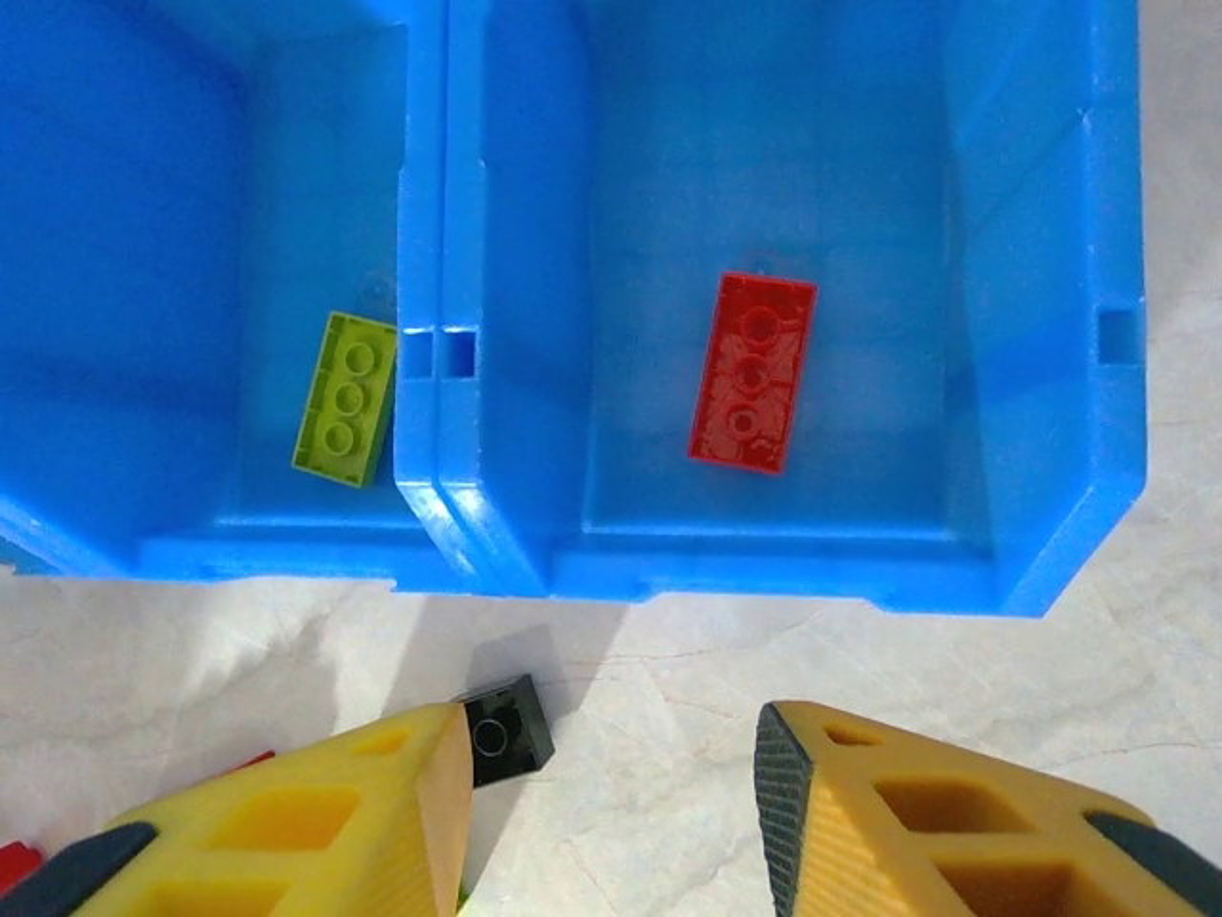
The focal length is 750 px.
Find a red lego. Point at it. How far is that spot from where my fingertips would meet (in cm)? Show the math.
Where the fingertips would meet: at (614, 744), depth ≈ 9.3 cm
Red lego: at (753, 371), depth ≈ 25.4 cm
Ahead = object depth − fingertip depth = 25.4 − 9.3 = 16.1 cm
Right of the fingertips ≈ 5.0 cm
Down from the fingertips ≈ -6.5 cm
Distance = √(ahead² + right² + down²) = √(16.1² + 5.0² + (-6.5)²) = 18.1 cm
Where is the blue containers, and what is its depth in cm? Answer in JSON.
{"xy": [764, 574], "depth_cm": 21.8}
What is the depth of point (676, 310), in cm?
28.0
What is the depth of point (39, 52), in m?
0.227
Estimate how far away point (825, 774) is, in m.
0.070
